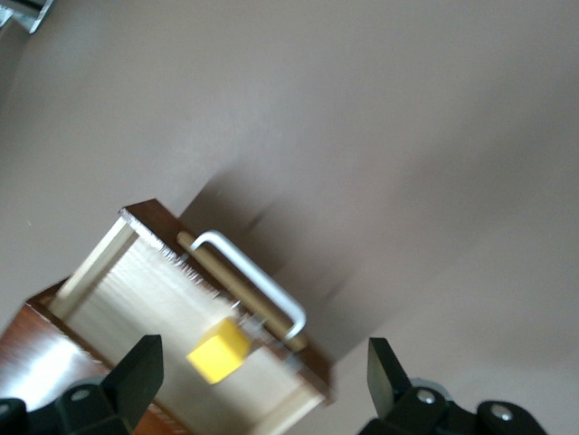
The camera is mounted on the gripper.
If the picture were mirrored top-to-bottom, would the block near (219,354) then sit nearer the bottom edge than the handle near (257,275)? No.
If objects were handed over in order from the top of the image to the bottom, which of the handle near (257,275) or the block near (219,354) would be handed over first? The handle.
